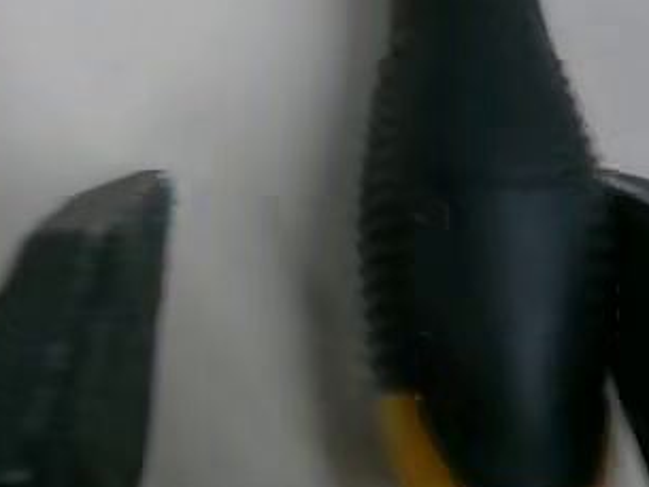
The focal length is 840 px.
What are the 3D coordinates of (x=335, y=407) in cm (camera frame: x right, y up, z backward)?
(0.1, -1.7, -9.3)

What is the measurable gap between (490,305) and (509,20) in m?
0.033

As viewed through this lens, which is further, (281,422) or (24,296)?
(281,422)

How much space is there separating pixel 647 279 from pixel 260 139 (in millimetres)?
46

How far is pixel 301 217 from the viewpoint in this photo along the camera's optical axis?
3.80 inches

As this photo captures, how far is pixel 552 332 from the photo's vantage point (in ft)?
0.260

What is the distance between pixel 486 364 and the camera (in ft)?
0.257

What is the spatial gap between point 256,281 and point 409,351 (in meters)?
0.020

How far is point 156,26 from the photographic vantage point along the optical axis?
4.14 inches

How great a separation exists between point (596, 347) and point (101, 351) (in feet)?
0.153

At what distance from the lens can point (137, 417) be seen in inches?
3.39

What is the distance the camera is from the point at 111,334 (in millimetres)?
73

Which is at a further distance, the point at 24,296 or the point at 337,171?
the point at 337,171

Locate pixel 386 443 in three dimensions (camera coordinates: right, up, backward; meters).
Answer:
(0.007, -0.021, -0.092)

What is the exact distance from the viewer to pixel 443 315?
8.3cm

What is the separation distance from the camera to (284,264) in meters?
0.096

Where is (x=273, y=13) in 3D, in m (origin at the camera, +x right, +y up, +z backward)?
(-0.006, 0.029, -0.103)

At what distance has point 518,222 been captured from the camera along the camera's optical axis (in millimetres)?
81

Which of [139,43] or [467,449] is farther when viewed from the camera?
[139,43]
